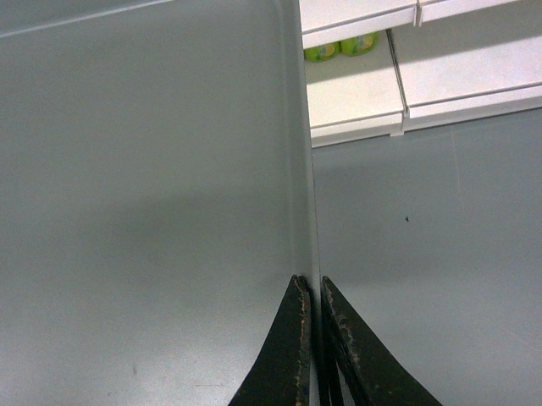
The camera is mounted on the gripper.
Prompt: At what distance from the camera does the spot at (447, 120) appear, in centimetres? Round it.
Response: Approx. 92 centimetres.

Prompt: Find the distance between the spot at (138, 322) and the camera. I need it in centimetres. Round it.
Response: Approx. 11 centimetres.

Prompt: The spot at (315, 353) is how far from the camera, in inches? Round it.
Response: Approx. 3 inches.

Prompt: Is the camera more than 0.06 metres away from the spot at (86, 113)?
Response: Yes.

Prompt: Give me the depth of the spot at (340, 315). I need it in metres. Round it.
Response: Approx. 0.08 metres.

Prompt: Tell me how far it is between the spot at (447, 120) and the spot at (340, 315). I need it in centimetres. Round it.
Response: Approx. 99 centimetres.

